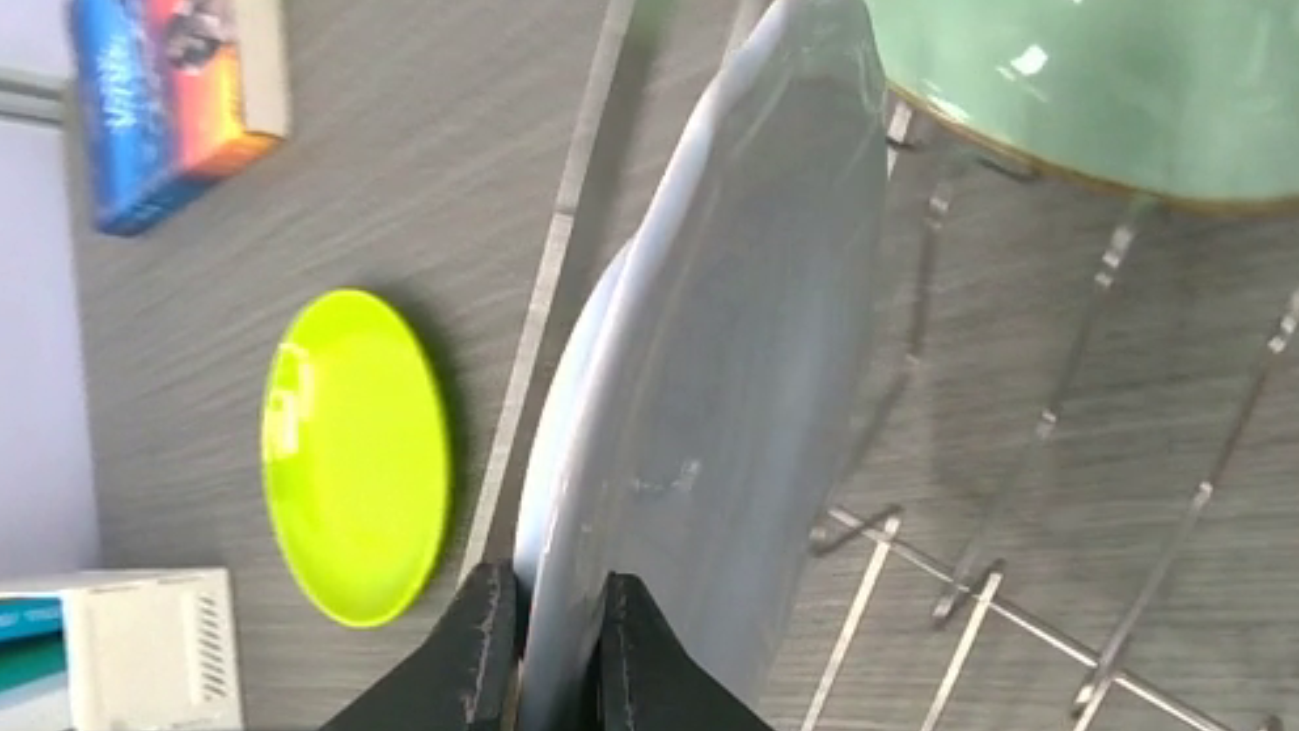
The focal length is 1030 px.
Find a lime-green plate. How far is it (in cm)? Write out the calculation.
Pixel: (357, 467)
Edges: (356, 292), (356, 627)
Apparent size = 627 - 292 = 335 px
Actual size ~ 14.9 cm
Depth = focal length * actual size / apparent size = 1030 * 14.9 / 335 = 45.8 cm
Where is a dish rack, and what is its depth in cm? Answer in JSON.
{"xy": [1020, 585], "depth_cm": 26.4}
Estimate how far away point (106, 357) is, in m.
0.706
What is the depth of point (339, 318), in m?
0.464
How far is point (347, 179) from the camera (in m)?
0.477
